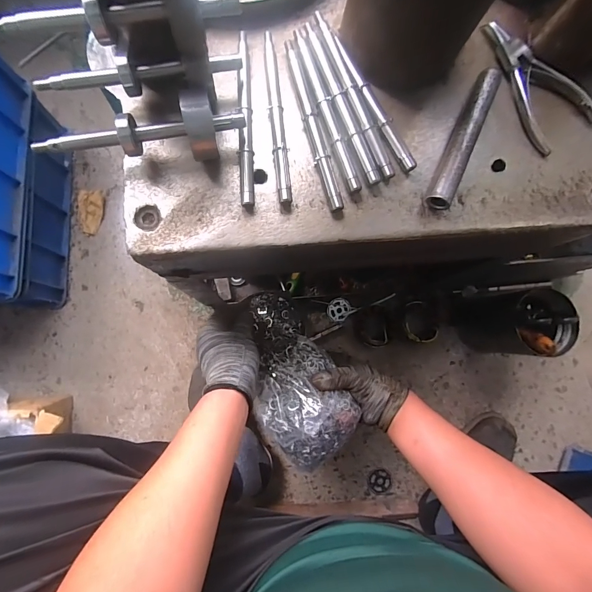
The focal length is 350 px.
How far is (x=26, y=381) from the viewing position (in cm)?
67.5

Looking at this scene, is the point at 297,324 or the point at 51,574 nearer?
the point at 51,574

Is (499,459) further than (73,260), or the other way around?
(73,260)

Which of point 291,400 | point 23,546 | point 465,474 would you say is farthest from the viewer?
point 291,400

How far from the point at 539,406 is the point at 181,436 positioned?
2.489 feet

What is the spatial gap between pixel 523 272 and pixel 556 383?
26.1 cm

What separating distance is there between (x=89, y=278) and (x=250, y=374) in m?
0.482

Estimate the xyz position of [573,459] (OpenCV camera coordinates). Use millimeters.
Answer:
(572, 336, 730)

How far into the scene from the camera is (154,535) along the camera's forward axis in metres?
0.276

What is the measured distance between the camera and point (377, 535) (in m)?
0.355

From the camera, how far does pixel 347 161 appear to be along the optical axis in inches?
11.89

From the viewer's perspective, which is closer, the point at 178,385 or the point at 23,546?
the point at 23,546

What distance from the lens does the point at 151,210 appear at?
29.6 centimetres

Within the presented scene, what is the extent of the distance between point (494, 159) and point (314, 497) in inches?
25.95

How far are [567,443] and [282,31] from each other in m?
0.919

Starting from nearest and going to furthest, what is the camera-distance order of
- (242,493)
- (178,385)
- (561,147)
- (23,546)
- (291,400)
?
(23,546) → (561,147) → (291,400) → (242,493) → (178,385)

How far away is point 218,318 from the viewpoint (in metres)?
0.474

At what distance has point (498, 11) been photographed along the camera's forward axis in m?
0.346

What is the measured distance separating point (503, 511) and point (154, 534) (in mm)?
327

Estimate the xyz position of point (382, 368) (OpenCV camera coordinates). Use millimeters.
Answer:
(180, 152, 734)

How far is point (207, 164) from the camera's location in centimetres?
30.0

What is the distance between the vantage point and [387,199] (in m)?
0.312

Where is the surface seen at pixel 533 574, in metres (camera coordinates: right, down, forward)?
(0.212, 0.249, 0.318)
